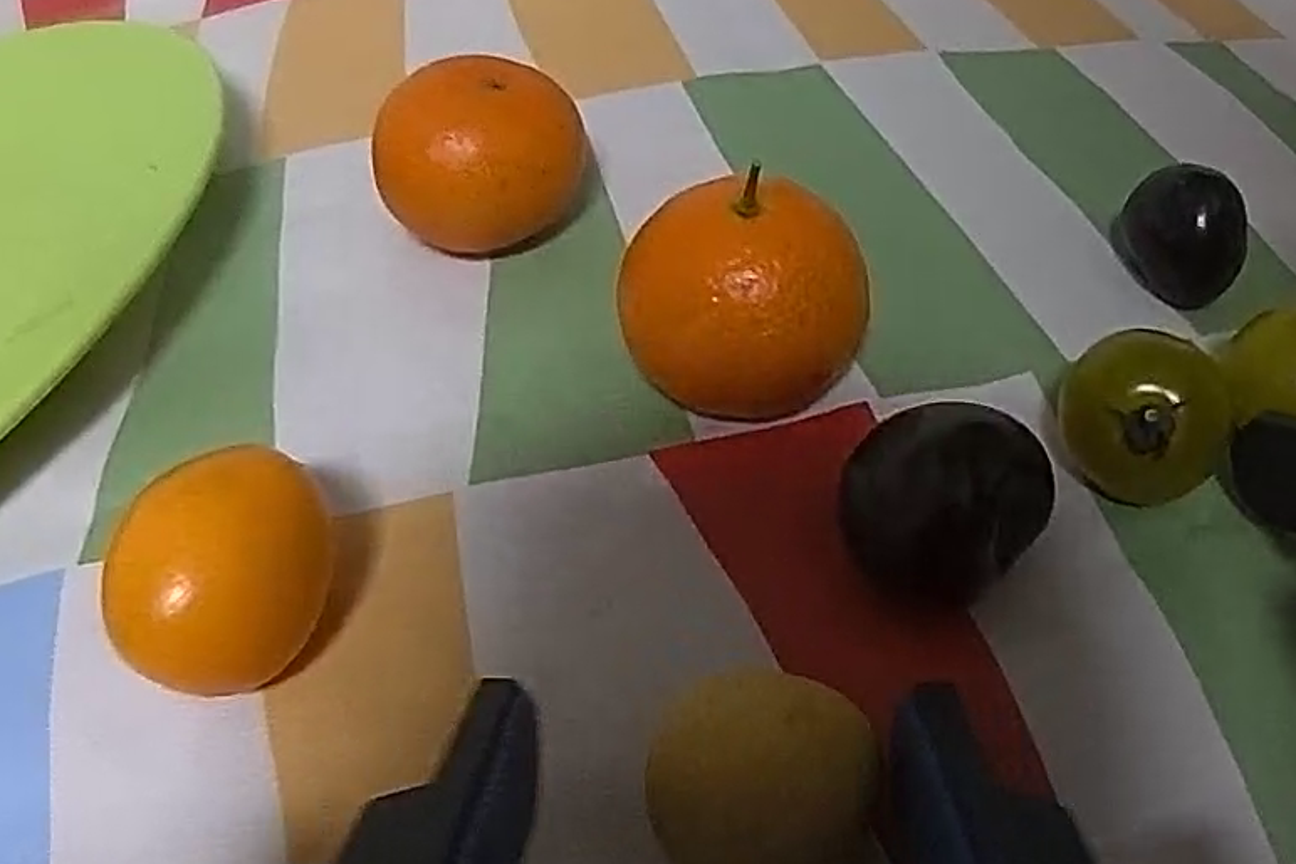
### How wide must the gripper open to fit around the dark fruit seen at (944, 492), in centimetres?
3.0 cm

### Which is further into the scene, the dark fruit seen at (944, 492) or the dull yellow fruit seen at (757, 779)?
the dark fruit

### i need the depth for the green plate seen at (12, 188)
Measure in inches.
8.5 in

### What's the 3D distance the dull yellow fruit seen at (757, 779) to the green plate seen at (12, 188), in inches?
9.4 in

